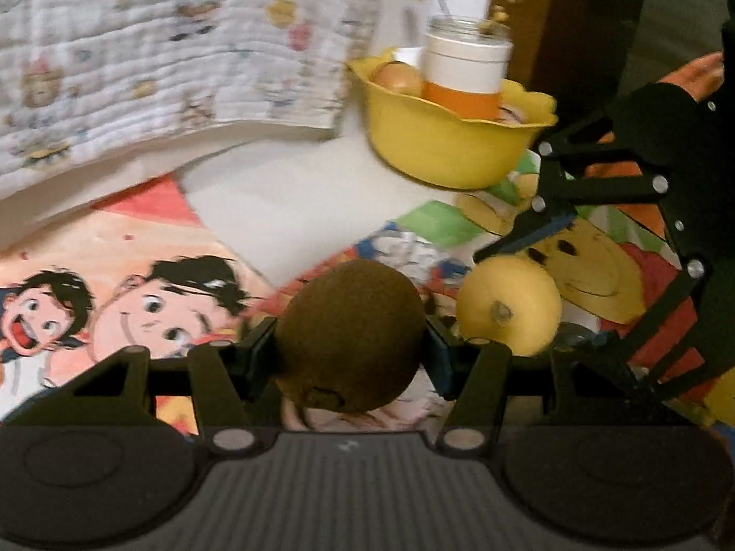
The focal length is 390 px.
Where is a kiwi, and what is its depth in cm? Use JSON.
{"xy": [350, 340], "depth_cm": 12.4}
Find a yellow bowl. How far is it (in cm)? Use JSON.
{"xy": [446, 144], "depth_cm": 33.4}
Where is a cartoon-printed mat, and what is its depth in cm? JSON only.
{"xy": [80, 313], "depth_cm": 22.0}
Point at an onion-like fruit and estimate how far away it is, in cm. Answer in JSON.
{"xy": [397, 78], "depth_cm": 35.5}
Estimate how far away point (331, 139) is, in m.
0.44
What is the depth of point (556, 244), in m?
0.35
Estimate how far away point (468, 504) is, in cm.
4.0
